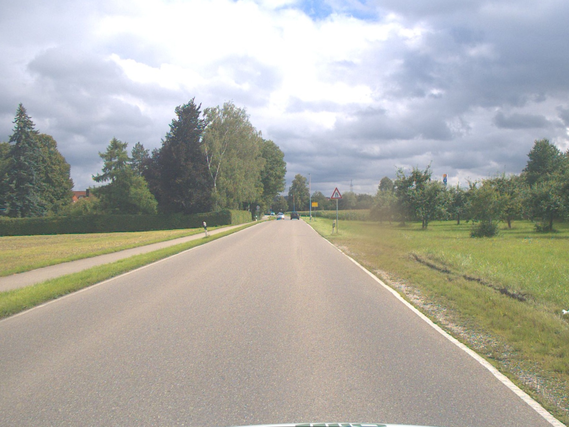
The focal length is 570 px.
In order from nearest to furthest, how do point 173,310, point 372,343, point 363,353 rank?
point 363,353
point 372,343
point 173,310

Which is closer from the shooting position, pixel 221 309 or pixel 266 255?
pixel 221 309

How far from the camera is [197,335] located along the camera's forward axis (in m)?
7.20

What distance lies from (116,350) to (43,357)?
748 mm

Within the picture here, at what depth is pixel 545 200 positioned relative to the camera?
51093 millimetres

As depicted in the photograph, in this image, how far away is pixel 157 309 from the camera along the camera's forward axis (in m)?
9.33

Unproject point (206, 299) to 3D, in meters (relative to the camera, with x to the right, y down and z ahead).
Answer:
(-1.37, 1.44, 10.13)

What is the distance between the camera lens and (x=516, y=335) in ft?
23.5

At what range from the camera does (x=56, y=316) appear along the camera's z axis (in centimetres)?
886

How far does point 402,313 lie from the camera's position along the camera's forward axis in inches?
344

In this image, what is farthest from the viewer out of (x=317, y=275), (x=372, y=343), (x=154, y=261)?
(x=154, y=261)

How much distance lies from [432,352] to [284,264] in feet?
34.1

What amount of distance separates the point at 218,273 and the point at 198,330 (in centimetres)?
706

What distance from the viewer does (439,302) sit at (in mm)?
9901

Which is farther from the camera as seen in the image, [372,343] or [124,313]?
[124,313]

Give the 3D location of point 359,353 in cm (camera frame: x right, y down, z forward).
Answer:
(82, 147, 632)

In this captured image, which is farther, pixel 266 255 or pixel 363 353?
pixel 266 255

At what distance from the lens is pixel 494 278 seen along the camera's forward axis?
1262cm

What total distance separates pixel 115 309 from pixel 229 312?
6.62 ft

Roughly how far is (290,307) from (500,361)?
392 cm

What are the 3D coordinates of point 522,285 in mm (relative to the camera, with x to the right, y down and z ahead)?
(4671, 1351, 11093)

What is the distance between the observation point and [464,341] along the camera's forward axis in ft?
23.1

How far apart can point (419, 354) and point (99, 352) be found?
352cm
